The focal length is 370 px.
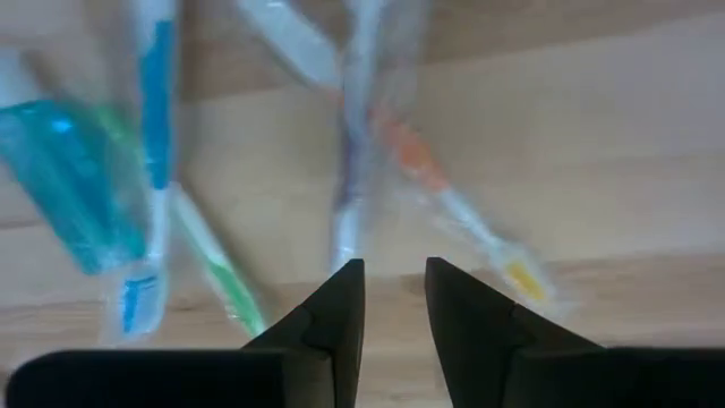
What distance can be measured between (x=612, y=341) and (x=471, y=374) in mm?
144

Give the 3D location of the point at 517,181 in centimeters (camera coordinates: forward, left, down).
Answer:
(14.7, -6.1, -1.0)

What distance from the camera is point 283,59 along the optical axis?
13.5 centimetres

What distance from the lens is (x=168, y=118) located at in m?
0.133

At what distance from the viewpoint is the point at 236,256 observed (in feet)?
0.560

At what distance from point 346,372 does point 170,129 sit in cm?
11.2

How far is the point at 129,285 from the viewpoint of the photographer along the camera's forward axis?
0.146 meters

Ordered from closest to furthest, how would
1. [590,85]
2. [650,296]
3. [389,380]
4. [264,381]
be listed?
[264,381], [590,85], [650,296], [389,380]

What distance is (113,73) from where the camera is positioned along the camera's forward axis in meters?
0.142

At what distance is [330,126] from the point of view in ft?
0.472

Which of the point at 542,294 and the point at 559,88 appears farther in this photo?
the point at 542,294

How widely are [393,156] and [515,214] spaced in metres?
0.057

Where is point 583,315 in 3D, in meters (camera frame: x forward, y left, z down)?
(0.169, -0.102, 0.050)

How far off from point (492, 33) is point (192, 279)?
0.168 meters

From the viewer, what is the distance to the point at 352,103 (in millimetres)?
140

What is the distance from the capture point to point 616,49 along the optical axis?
12.6 cm

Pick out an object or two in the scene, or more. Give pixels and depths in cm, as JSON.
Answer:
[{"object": "white toothbrush", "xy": [349, 170], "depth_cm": 15.0}, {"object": "teal tube", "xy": [68, 183], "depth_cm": 14.2}]

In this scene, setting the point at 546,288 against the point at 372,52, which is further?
the point at 546,288
